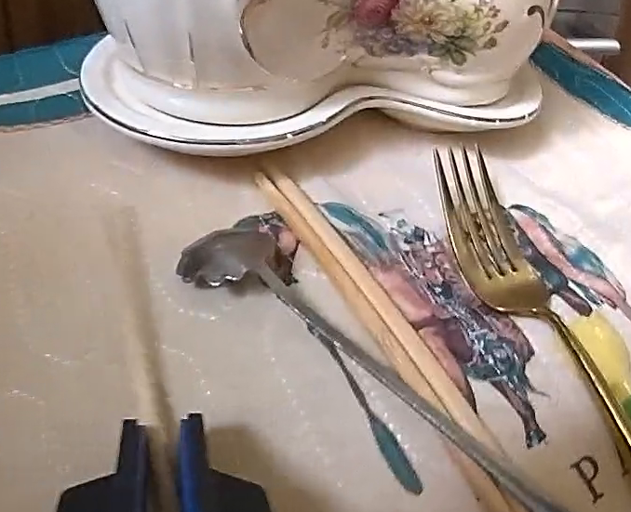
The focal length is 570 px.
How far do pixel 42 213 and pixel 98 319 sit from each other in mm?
46

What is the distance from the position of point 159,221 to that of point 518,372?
0.377 feet

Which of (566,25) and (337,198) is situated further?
(566,25)

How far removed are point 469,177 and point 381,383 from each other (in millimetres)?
88

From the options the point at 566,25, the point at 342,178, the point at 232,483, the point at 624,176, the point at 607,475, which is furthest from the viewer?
the point at 566,25

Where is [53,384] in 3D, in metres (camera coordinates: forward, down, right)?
(0.127, 0.031, -0.063)

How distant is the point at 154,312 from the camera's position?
147 mm

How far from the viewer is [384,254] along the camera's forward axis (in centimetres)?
17.5

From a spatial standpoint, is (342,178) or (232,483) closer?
(232,483)

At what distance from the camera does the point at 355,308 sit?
15.8 cm

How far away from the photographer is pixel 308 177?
19.3 cm

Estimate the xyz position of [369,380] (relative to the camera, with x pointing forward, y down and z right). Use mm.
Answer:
(144, 31, 14)

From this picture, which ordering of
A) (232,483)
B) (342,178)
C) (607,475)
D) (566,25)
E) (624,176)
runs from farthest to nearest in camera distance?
(566,25) > (624,176) > (342,178) > (607,475) > (232,483)

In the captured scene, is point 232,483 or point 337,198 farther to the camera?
point 337,198

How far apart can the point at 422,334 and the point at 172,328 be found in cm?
6.8

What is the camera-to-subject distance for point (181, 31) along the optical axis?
0.147 m

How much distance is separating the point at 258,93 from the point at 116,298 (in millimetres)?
76

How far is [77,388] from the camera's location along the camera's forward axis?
0.127 meters

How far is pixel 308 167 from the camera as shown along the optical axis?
196 millimetres

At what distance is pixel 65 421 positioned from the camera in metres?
0.121

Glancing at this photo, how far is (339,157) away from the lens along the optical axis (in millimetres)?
202

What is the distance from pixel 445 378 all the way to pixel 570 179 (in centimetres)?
12.0

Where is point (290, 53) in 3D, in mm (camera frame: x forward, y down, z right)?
(160, -59, -5)
